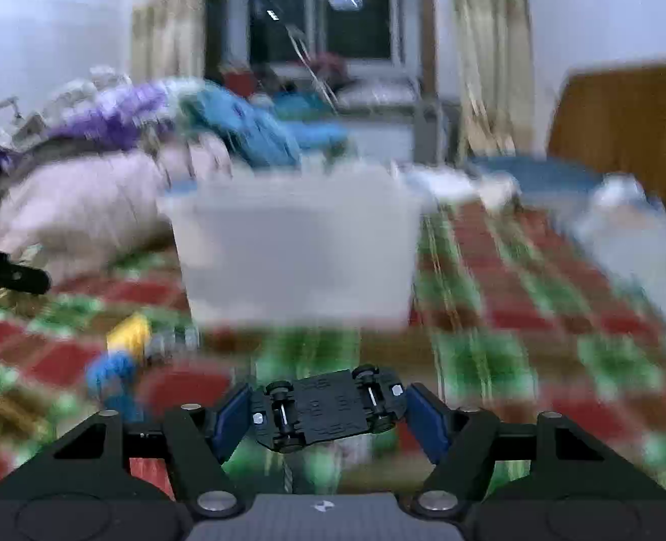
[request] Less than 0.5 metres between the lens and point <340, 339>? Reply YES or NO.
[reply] YES
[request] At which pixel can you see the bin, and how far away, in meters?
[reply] <294, 251>, 0.36 metres
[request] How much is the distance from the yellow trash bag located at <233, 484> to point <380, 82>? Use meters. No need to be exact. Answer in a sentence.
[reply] I can't tell, because I don't see any yellow trash bag.
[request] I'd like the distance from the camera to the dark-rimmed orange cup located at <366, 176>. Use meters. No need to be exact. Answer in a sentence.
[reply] I don't see any dark-rimmed orange cup in this image.
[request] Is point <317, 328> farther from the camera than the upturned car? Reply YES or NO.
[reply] YES
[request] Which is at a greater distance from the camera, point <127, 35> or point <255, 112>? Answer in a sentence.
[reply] Seen from the camera, of point <127, 35> and point <255, 112> the further one is point <127, 35>.
